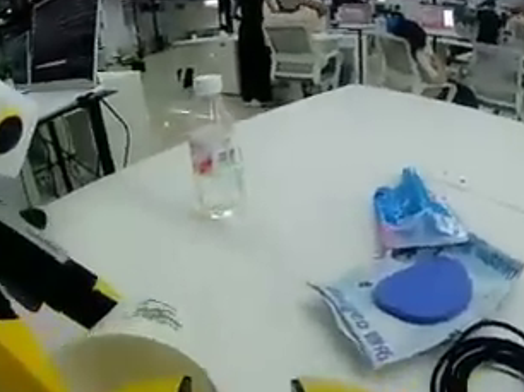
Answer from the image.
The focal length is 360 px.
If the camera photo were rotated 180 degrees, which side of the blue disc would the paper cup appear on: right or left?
Right.

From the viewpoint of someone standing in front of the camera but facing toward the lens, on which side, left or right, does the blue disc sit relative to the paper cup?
Left.

